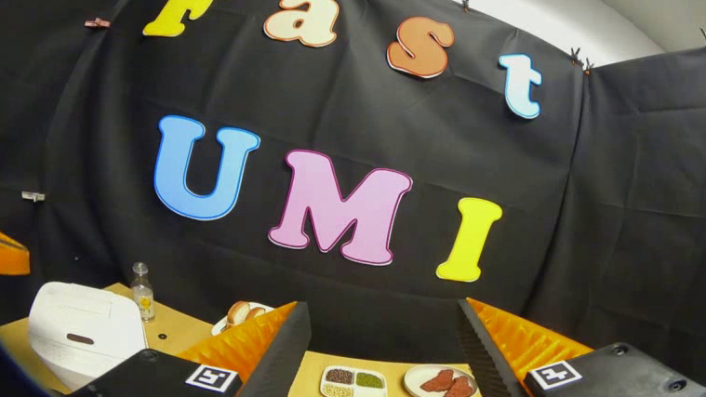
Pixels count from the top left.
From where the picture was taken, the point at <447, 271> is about 0.856 metres away.
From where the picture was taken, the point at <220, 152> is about 0.803 metres away.
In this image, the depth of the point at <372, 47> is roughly 0.799 metres.
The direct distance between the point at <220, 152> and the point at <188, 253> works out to 0.365 metres.
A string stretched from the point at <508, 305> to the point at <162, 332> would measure 1.095 metres.
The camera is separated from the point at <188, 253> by 0.802 metres.
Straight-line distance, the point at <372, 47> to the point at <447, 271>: 0.816 metres.
